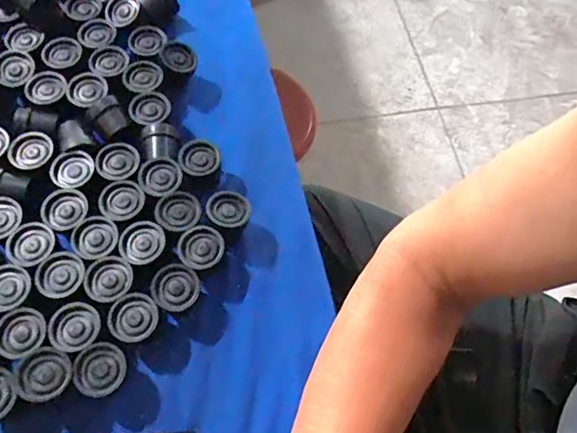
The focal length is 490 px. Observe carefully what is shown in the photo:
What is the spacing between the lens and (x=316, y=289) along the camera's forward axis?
1.327 ft

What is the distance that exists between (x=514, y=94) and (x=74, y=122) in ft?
4.257

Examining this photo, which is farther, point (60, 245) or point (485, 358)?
point (485, 358)

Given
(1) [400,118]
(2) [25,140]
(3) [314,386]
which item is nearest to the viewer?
(3) [314,386]

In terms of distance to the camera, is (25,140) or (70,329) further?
(25,140)

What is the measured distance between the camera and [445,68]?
1.361 meters

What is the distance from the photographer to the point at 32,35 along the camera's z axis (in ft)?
1.468

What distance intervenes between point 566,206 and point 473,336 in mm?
241

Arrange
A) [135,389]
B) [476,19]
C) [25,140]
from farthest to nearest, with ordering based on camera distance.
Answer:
[476,19], [25,140], [135,389]

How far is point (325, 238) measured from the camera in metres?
0.511

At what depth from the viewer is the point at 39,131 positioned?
406mm

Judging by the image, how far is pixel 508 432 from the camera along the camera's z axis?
17.03 inches

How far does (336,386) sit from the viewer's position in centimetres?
31.5

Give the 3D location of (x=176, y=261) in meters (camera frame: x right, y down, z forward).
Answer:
(-0.085, 0.034, 0.370)

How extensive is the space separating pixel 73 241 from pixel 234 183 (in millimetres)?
140

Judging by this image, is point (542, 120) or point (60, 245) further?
point (542, 120)

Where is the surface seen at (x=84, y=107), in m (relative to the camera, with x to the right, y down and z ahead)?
(-0.178, -0.095, 0.425)

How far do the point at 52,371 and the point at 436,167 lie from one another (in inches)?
43.08

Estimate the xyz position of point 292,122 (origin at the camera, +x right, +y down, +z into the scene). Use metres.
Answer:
(0.007, -0.194, 1.009)

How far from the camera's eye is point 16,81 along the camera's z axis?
42.9 cm

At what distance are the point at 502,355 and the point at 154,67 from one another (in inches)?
16.21

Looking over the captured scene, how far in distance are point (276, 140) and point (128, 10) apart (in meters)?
0.187

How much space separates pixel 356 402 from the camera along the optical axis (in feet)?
1.014
